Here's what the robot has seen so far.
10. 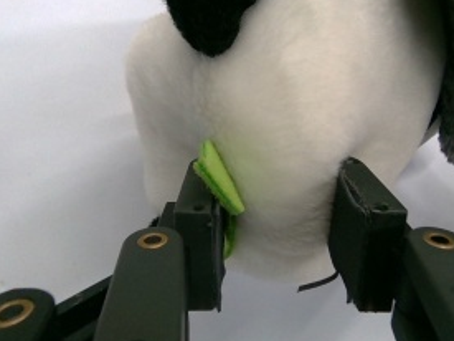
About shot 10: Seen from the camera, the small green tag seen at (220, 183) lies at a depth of 3.5 inches.
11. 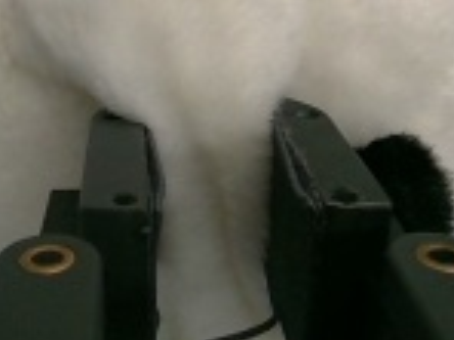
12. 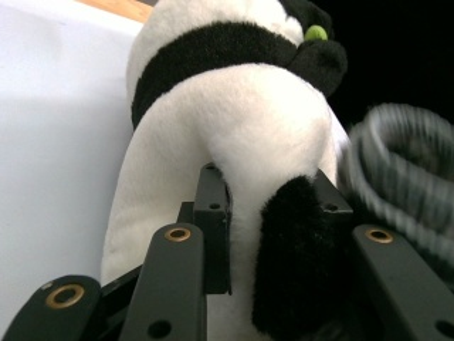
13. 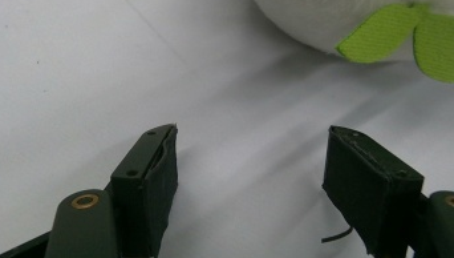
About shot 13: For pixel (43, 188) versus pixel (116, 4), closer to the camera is pixel (43, 188).
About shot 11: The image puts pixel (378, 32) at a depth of 4.0 inches.
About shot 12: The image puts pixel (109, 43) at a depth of 11.1 inches.
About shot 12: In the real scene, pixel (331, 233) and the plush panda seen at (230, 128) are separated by 1.7 inches, point to point.
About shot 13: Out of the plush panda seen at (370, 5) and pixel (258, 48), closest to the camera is the plush panda seen at (370, 5).
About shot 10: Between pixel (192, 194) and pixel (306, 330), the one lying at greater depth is pixel (306, 330).
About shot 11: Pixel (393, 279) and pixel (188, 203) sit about 1.5 inches from each other.
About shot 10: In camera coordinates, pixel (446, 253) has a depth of 2.6 inches.
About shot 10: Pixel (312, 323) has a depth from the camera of 7.0 inches.
